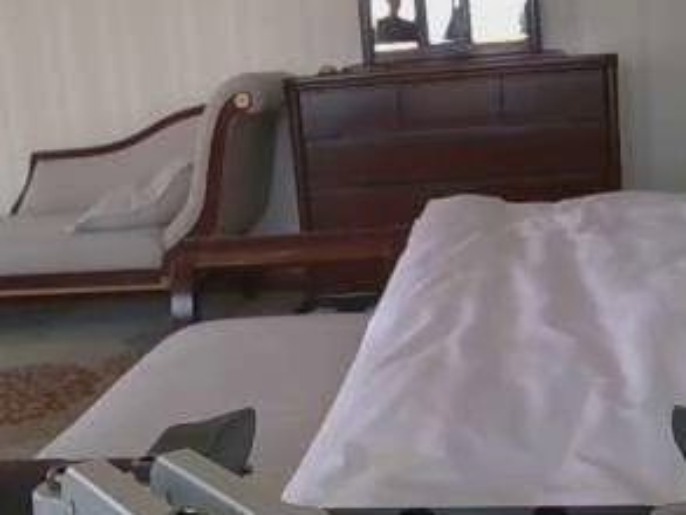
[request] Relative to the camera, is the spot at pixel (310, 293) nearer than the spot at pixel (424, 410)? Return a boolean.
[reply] False
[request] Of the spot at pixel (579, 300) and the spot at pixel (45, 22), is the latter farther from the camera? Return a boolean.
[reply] True
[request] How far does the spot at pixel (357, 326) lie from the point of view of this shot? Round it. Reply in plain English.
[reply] It's 167 cm away.
